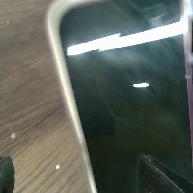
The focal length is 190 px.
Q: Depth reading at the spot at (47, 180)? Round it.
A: ~11 inches
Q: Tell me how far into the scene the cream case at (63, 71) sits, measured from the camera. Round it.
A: ~4 inches
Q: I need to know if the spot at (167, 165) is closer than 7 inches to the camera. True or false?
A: true
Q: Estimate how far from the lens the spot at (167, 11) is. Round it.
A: ~4 inches
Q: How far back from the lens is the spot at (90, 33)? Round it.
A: ~4 inches
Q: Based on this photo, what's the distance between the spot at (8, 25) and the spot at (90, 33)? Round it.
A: ~16 inches
